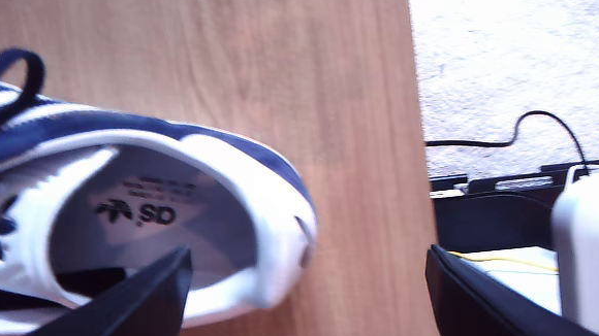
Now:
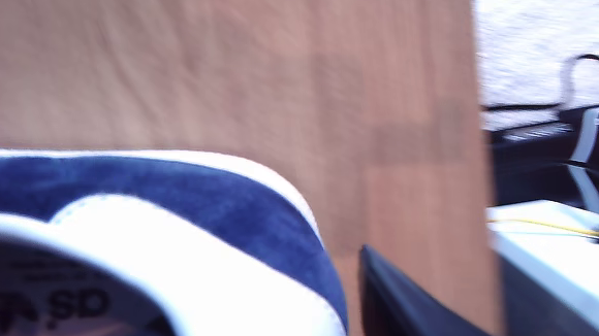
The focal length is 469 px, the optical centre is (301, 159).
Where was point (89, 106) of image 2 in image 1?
[176, 116]
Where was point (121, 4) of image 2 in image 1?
[202, 56]
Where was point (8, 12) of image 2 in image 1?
[134, 57]
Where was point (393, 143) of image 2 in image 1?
[366, 149]
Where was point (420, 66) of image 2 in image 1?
[384, 102]
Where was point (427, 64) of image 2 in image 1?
[387, 101]
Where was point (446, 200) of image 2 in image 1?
[399, 189]
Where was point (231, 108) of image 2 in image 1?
[264, 122]
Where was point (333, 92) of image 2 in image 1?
[328, 115]
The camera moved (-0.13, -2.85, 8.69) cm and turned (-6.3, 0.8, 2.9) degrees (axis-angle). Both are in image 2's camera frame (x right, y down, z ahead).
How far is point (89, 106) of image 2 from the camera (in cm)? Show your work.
In image 1: (176, 116)
Lens distortion: small
Corrected for the turn = (176, 116) rotated by (6.3, -0.8, -2.9) degrees = (164, 70)
Disparity in x = 164 - 89 = 75 px
Pixels from centre = 164 - 301 = -137 px
Depth = (focal length * move right - pixels from centre * move ahead) / disparity = (469 * (-0.13) - (-137) * 8.69) / 75 = (-60.97 - (-1190.53)) / 75 = 1129.56 / 75 = 15.1 cm
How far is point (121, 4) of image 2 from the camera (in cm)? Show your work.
In image 1: (202, 56)
Lens distortion: small
Corrected for the turn = (202, 56) rotated by (6.3, -0.8, -2.9) degrees = (185, 6)
Disparity in x = 185 - 121 = 64 px
Pixels from centre = 185 - 301 = -116 px
Depth = (focal length * move right - pixels from centre * move ahead) / disparity = (469 * (-0.13) - (-116) * 8.69) / 64 = (-60.97 - (-1008.04)) / 64 = 947.07 / 64 = 14.8 cm
